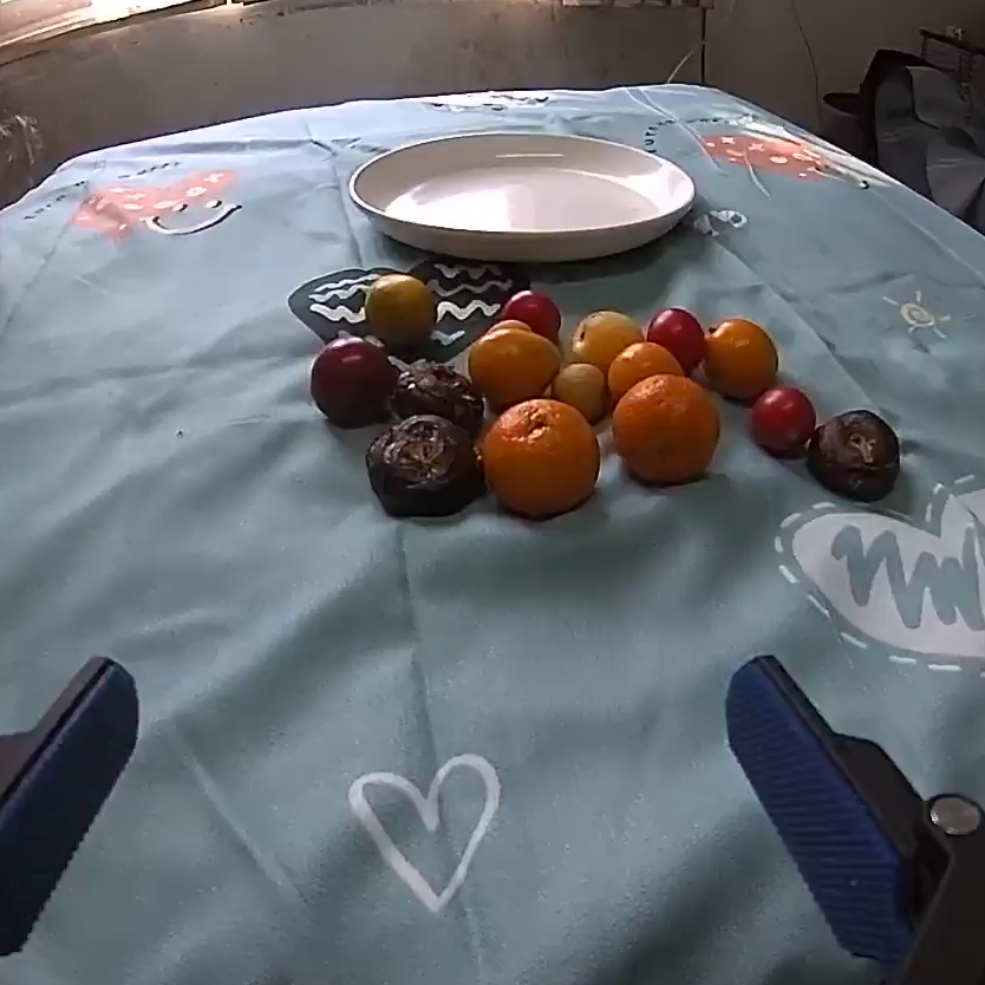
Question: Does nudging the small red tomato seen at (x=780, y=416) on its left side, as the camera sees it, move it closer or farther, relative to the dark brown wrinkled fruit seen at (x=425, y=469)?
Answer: Farther.

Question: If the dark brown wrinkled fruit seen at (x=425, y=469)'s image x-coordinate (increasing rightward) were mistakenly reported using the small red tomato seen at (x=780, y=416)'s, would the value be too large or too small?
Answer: Too large.

